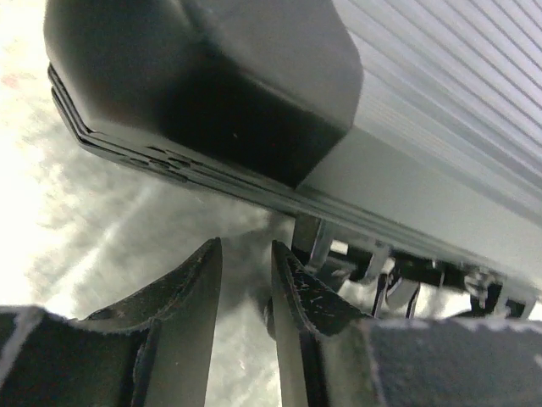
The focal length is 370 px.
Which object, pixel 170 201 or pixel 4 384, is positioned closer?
pixel 4 384

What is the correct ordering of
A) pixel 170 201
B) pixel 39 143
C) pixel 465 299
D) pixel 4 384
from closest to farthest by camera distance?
pixel 4 384, pixel 39 143, pixel 170 201, pixel 465 299

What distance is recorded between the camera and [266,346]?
6.97 inches

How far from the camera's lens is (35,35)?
0.407ft

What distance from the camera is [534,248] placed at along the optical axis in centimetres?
11.4

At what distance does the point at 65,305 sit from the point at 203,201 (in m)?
0.07

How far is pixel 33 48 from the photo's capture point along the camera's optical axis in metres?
0.12

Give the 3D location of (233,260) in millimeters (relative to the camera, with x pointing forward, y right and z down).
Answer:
(166, -17, 26)

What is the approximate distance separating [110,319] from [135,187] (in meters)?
0.08

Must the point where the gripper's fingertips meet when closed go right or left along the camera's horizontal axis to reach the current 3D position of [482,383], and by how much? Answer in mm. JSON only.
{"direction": "right", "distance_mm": 28}

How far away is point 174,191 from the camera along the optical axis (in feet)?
0.49

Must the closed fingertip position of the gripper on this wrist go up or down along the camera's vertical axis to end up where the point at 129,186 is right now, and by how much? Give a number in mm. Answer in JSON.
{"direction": "up", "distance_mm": 25}

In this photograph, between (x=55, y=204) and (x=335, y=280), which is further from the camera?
(x=335, y=280)

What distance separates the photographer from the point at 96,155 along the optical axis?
13.5 cm

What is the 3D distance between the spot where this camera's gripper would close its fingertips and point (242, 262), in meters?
0.02

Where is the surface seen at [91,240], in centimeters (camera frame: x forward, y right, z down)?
(13.6, -6.8, 1.4)

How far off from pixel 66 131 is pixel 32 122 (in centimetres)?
1.1

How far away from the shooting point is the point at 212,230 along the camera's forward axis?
0.16m

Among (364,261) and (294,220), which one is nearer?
(364,261)

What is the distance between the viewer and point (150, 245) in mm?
147

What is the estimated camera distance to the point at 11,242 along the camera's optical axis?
123 mm

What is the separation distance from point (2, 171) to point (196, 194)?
0.229 feet

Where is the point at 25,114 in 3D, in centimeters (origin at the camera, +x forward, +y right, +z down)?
(12.4, -8.5, -3.1)

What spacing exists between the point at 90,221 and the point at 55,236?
0.01 meters

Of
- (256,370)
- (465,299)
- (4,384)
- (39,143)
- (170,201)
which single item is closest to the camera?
(4,384)

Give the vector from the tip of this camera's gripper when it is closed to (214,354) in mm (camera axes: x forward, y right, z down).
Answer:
(14, -15, 49)
